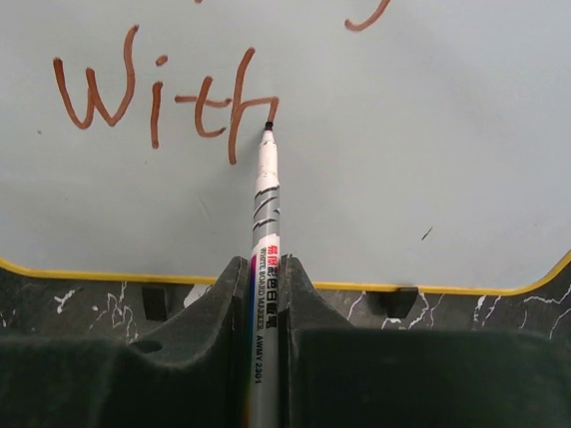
<question>Need depth of the surface at (459, 172) from the camera. Roughly is fine.</question>
<answer>Roughly 21 cm</answer>
<question>Taking depth into account, what's the distance between the surface at (120, 109) and the surface at (123, 329)? Roughly is fine.</question>
<answer>Roughly 16 cm</answer>
<question>How much distance separates the camera from the surface at (341, 223)? Roughly is fine.</question>
<answer>Roughly 24 cm</answer>
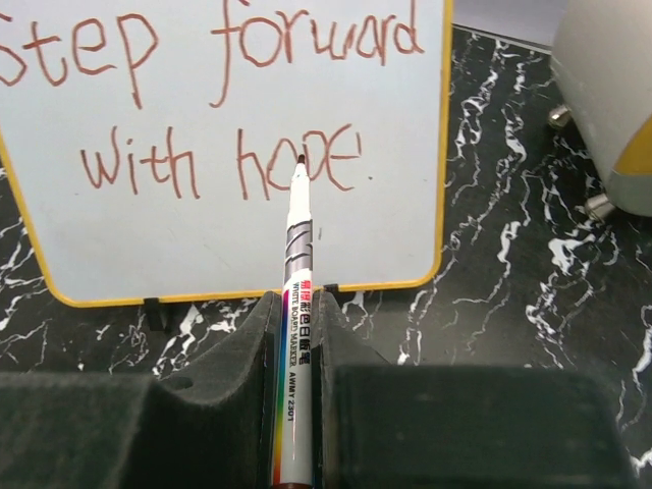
<question>Need depth of the surface at (33, 49) from the camera. Roughly is fine.</question>
<answer>Roughly 31 cm</answer>
<question>Taking depth into account, what's the distance between the surface at (33, 49) and the surface at (94, 324)? Roughly is fine.</question>
<answer>Roughly 24 cm</answer>
<question>How much distance separates the camera from the surface at (252, 113)? Roughly is fine.</question>
<answer>Roughly 33 cm</answer>
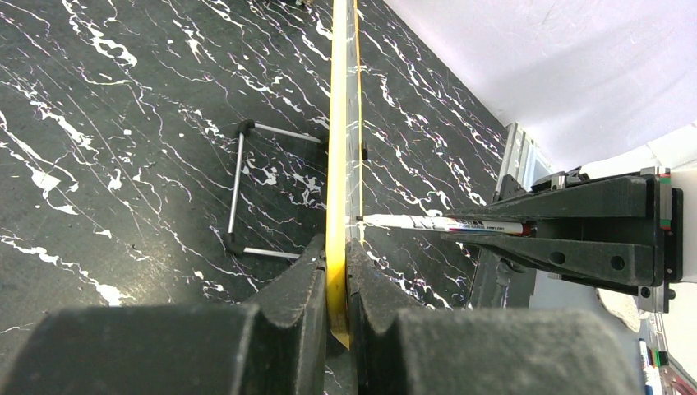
<question>Need depth of the surface at (536, 261) from the camera. Roughly is fine.</question>
<answer>Roughly 25 cm</answer>
<question>Taking depth into account, what's the distance between the surface at (246, 216) and the surface at (536, 261)? Roughly is fine.</question>
<answer>Roughly 27 cm</answer>
<question>How much distance separates the camera from the surface at (694, 150)? Roughly is fine.</question>
<answer>Roughly 43 cm</answer>
